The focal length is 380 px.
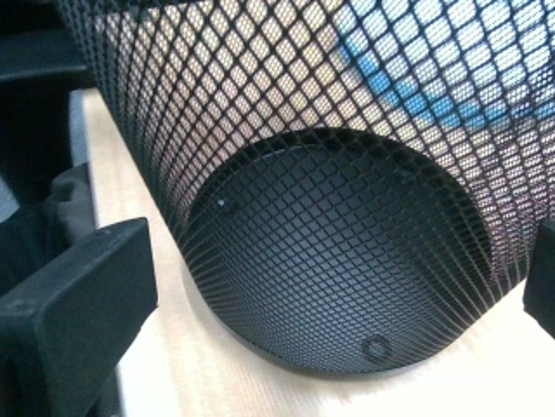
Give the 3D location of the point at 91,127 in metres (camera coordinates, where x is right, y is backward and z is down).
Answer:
(-0.158, -0.331, -0.069)

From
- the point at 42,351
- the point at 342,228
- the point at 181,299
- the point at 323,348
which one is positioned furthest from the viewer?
the point at 181,299

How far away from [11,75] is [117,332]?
0.380 meters

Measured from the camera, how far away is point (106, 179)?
0.289m

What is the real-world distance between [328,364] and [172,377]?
0.082 m

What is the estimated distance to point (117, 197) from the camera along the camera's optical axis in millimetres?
278

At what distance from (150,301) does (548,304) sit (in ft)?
0.303

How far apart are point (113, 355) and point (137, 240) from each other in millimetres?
23

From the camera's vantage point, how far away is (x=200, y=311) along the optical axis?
217mm

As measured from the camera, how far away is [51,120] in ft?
1.347

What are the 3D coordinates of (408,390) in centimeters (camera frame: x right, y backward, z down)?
(6.6, -18.5, 9.2)

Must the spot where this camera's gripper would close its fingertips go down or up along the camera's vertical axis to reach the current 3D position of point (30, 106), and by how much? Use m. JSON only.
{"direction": "up", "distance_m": 0.109}

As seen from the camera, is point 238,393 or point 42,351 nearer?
point 42,351

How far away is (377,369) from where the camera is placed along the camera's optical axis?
0.170 m

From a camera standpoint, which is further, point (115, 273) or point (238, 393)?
point (238, 393)

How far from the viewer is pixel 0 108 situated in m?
0.378

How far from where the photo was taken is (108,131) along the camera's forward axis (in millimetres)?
327

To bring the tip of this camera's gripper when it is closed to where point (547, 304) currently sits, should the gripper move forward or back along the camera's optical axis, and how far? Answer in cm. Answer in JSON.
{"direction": "back", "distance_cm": 2.9}

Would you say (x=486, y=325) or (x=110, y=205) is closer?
(x=486, y=325)

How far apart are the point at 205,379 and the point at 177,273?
0.067 m

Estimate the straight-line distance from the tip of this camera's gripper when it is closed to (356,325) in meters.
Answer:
0.054

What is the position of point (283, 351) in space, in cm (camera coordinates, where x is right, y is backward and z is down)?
(0.3, -17.1, 6.5)

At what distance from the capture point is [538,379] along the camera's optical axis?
0.605 feet

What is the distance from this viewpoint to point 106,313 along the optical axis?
0.237 feet

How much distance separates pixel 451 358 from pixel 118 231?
0.606 feet

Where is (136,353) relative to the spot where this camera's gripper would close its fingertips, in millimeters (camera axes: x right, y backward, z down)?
(-91, -92, 68)

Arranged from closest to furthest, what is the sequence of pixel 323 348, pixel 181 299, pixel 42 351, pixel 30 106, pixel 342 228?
1. pixel 42 351
2. pixel 342 228
3. pixel 323 348
4. pixel 181 299
5. pixel 30 106
